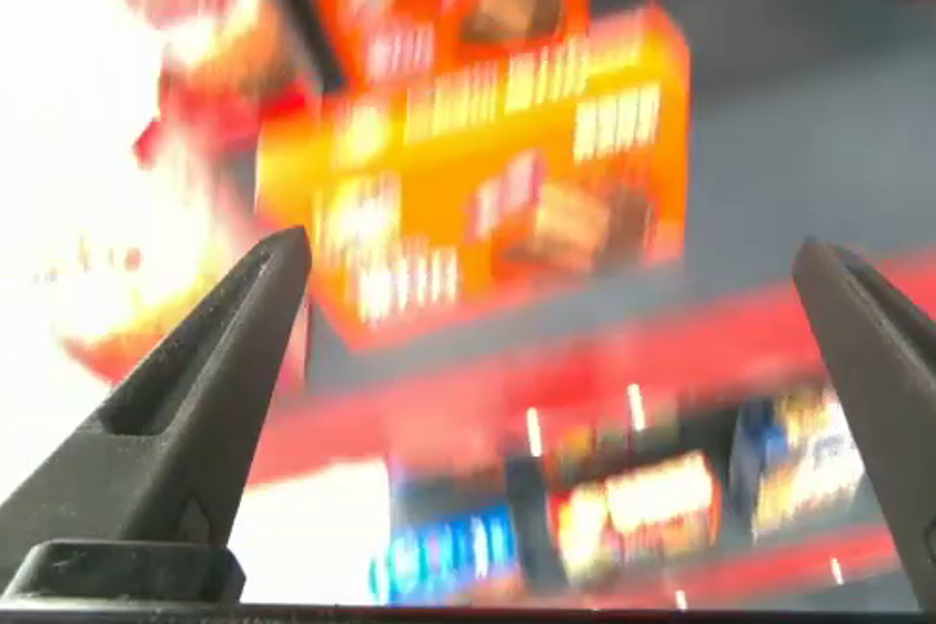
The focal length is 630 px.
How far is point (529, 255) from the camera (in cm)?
22.9
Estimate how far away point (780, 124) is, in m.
0.296
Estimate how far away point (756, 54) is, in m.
0.333
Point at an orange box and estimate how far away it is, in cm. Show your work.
Pixel: (432, 6)
Endpoints: (320, 14), (588, 14)
Size in the image = 588 - 320 = 268 px
Physical size ≈ 15.6 cm
Depth = focal length · physical size / size in the image = 630 · 15.6 / 268 = 36.7 cm
